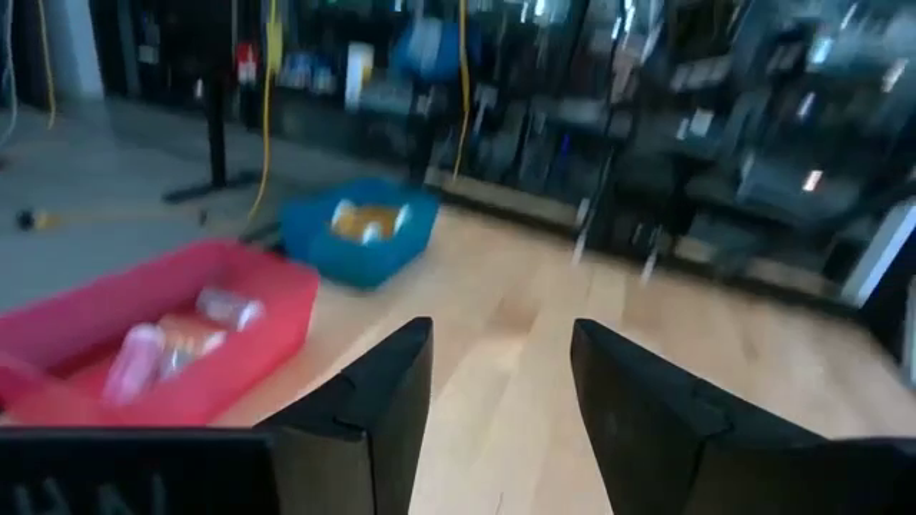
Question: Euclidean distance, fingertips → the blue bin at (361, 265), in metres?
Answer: 0.410 m away.

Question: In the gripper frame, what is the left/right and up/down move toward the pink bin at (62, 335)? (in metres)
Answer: The gripper should go 0.283 m left and 0.097 m down.

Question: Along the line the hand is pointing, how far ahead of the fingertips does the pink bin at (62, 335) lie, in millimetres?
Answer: That'd be 179 mm.

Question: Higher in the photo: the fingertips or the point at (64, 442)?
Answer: In the photo, the fingertips appear higher than the point at (64, 442).

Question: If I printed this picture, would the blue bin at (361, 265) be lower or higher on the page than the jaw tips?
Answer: In the picture, the blue bin at (361, 265) appears higher than the jaw tips.

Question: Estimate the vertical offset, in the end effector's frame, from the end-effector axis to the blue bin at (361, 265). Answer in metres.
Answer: Shift 0.117 m down.

